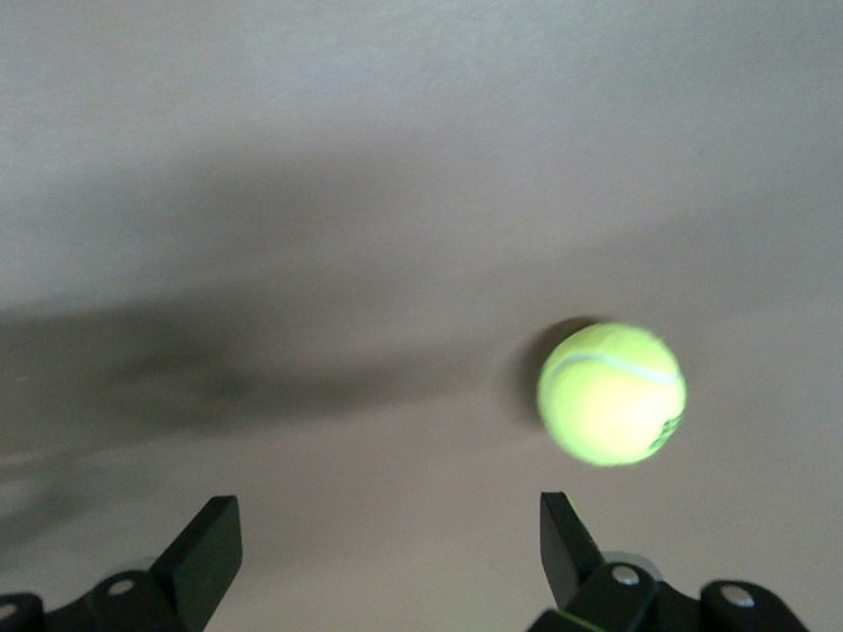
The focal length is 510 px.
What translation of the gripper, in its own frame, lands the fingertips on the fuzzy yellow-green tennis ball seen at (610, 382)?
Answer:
right 9.5 centimeters, up 2.3 centimeters, forward 6.8 centimeters
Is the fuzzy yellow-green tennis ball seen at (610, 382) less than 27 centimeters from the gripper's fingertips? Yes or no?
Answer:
yes
